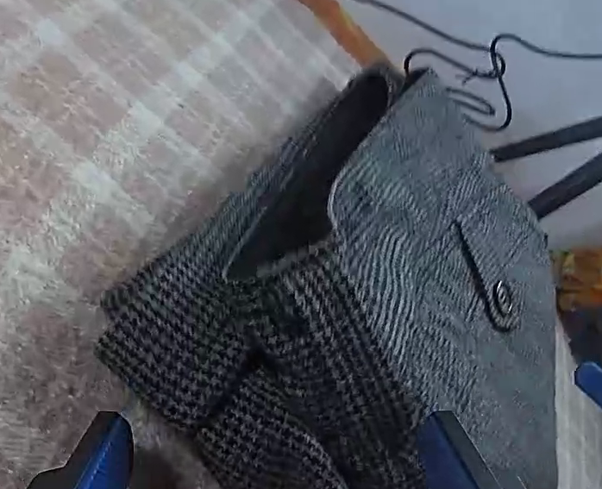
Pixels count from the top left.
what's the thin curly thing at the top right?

a dark cable or cord

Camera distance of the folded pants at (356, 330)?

About 5.4 in.

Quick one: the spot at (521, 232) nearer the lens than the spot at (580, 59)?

yes

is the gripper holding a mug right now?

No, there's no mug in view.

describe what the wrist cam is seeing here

A bunched-up grey and black houndstooth garment lies on a fuzzy pale pink and white checked blanket, with a button tab visible on its right side. Blue and black gripper fingers show at the bottom edge. A loose dark cable and some dark bars are in the background at upper right.

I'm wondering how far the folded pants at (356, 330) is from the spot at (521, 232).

7.4 in or so.

